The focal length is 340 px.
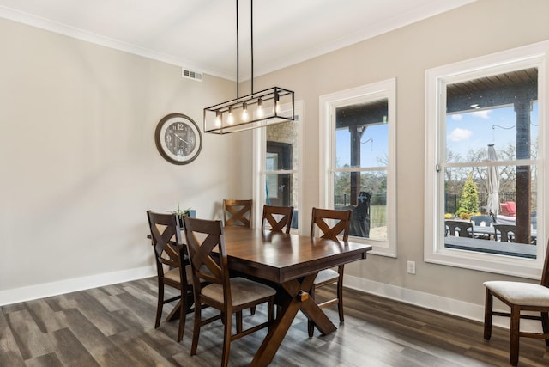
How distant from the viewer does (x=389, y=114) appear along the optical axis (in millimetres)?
3684

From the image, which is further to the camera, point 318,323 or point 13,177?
point 13,177

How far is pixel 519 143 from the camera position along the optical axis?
2904 millimetres

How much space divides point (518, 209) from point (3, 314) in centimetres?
474

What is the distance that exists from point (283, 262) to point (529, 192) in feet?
7.48

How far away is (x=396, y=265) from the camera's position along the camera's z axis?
141 inches

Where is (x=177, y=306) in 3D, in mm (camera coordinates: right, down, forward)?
(-844, 1072, 2957)

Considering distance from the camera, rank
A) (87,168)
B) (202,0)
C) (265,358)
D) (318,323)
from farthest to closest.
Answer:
1. (87,168)
2. (202,0)
3. (318,323)
4. (265,358)

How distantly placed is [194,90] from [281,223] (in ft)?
8.55

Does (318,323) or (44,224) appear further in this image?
(44,224)

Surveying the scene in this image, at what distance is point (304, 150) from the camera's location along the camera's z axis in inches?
177

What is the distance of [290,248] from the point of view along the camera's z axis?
2518mm

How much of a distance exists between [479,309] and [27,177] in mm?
4609

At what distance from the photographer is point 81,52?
155 inches

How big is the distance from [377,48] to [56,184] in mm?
3857

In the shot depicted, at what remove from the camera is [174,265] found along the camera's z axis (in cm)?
268

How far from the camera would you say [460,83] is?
325 cm

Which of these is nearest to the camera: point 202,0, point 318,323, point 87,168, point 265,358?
point 265,358

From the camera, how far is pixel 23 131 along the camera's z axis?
3.54m

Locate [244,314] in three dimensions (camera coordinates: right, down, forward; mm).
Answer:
(-287, 1227, 3184)

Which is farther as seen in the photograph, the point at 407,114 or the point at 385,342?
the point at 407,114

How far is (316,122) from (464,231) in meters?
2.12

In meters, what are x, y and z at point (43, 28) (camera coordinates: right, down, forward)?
(-2.50, -1.67, 3.66)
